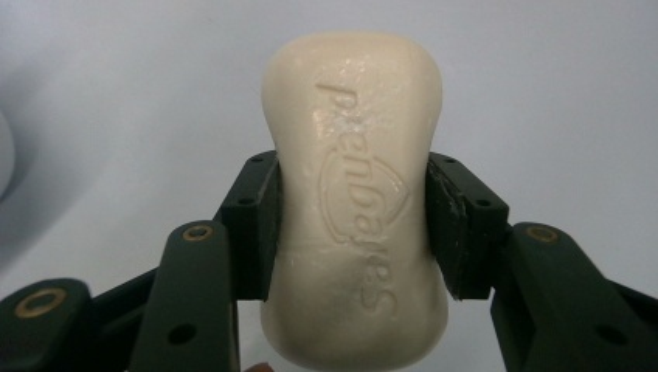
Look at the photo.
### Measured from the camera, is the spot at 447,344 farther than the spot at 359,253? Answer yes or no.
yes

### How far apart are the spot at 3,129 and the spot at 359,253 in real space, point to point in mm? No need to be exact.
159 millimeters

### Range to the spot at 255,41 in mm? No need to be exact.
177 millimeters

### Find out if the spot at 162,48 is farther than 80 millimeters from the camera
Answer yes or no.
yes

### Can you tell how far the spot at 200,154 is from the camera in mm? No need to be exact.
166 millimeters

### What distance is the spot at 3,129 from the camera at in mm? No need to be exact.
140 millimeters

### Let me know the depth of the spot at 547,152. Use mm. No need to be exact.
171 millimeters

